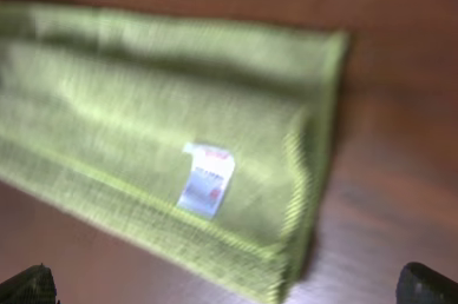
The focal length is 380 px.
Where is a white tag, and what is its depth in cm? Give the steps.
Location: (213, 169)
Opposite edges: (195, 212), (211, 146)
Span in the image = √((211 - 195)² + (212 - 146)²) = 68 px
True span ≈ 3.6 cm
Distance = focal length × true span / span in the image = 380 × 3.6 / 68 = 20.1 cm
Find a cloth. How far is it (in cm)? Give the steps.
Location: (125, 85)
Opposite edges: (121, 237), (157, 16)
Span in the image = √((157 - 121)² + (237 - 16)²) = 224 px
True span ≈ 12.9 cm
Distance = focal length × true span / span in the image = 380 × 12.9 / 224 = 21.9 cm
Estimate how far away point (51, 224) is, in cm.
27.2
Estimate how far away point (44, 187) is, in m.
0.269
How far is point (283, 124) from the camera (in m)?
0.168
